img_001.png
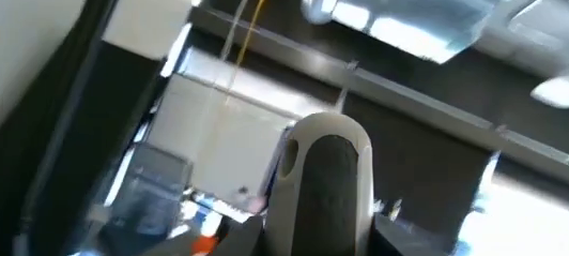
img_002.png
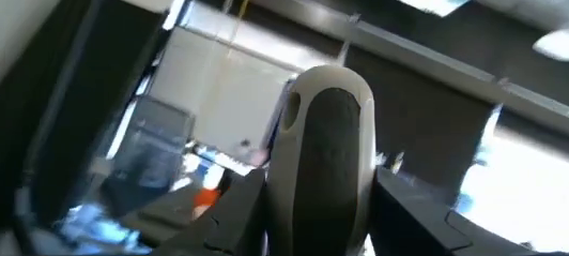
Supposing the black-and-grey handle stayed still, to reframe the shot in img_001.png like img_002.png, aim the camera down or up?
down

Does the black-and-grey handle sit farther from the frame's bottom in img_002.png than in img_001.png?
yes

